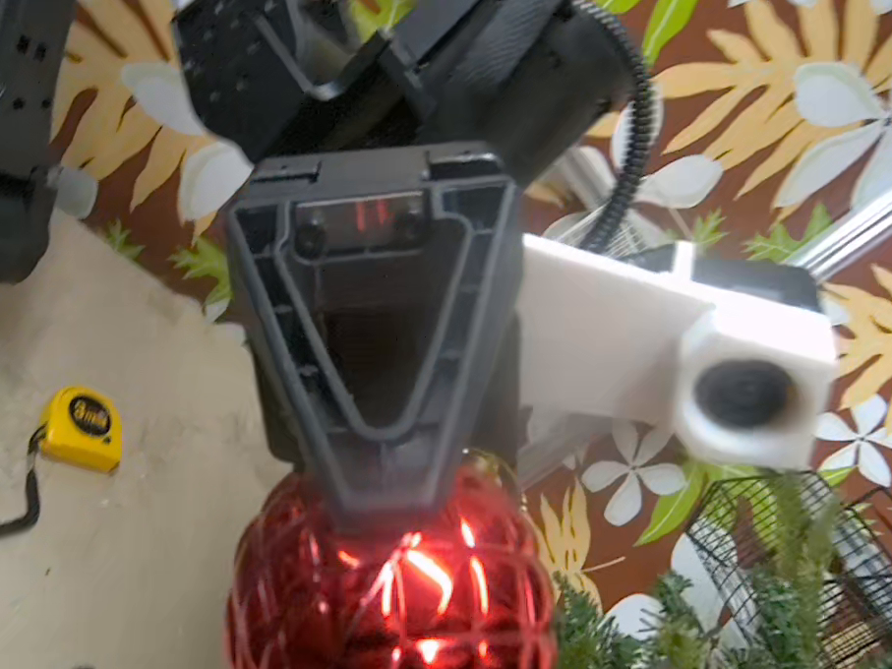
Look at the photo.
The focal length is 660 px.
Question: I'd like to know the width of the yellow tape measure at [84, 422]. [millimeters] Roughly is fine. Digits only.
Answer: 55

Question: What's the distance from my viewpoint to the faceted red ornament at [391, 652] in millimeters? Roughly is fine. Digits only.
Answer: 89

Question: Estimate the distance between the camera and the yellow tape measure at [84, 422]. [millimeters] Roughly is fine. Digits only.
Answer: 490

